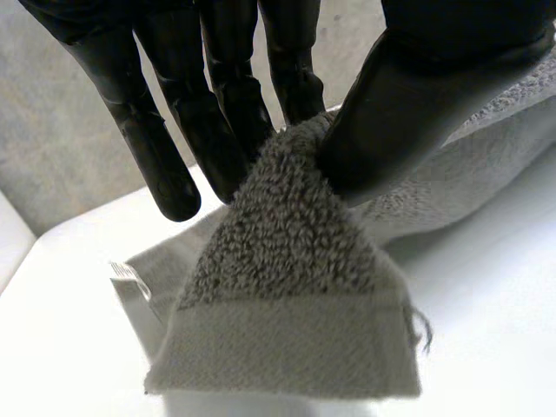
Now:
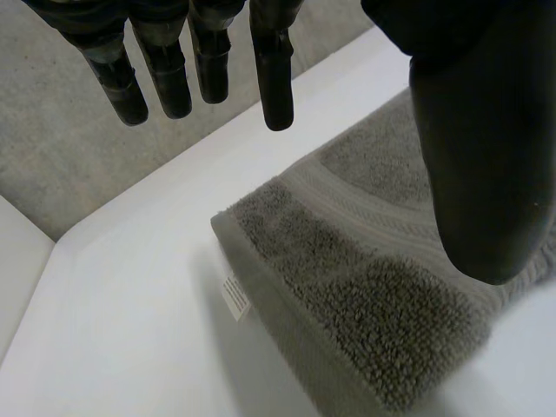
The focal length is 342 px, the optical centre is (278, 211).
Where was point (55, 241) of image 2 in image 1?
[37, 236]
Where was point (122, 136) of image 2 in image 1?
[121, 151]
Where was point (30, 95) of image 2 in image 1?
[46, 102]
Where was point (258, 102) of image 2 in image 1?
hidden
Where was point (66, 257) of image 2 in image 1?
[46, 254]
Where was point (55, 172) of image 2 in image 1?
[52, 173]
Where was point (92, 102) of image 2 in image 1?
[101, 117]
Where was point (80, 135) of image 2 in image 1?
[83, 143]
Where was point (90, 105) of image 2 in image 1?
[99, 119]
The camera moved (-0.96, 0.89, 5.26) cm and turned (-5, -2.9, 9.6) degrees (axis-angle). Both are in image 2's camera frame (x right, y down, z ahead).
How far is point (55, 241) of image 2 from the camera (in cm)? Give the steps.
Match in image 1: (37, 236)
Lens distortion: small
With the camera's turn undone = (37, 236) rotated by (5, 2.9, -9.6) degrees = (68, 243)
Disparity in x = 68 - 55 = 13 px
Pixels from centre = 68 - 278 = -210 px
Depth = (focal length * move right - pixels from centre * move ahead) / disparity = (342 * (-0.96) - (-210) * 5.26) / 13 = (-328.32 - (-1104.6)) / 13 = 776.28 / 13 = 59.7 cm
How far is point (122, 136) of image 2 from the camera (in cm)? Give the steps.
Match in image 1: (121, 151)
Lens distortion: small
With the camera's turn undone = (121, 151) rotated by (5, 2.9, -9.6) degrees = (129, 147)
Disparity in y = 147 - 136 = 11 px
Pixels from centre = 147 - 211 = -64 px
Depth = (focal length * move down - pixels from centre * move ahead) / disparity = (342 * 0.89 - (-64) * 5.26) / 11 = (304.38 - (-336.64)) / 11 = 641.02 / 11 = 58.3 cm
